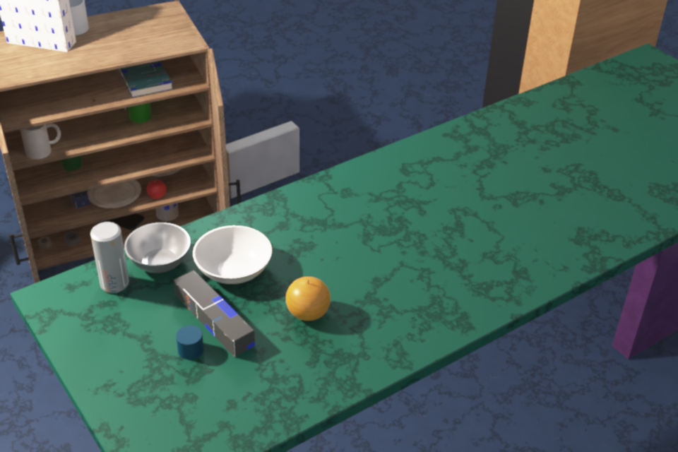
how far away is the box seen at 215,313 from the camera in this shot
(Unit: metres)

1.71 m

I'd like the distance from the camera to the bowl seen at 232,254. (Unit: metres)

1.88 m

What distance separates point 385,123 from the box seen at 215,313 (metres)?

2.17 m

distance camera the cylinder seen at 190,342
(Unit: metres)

1.66 m

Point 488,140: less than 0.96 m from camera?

No

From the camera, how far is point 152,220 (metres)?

3.28 m

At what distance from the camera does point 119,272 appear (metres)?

1.77 m

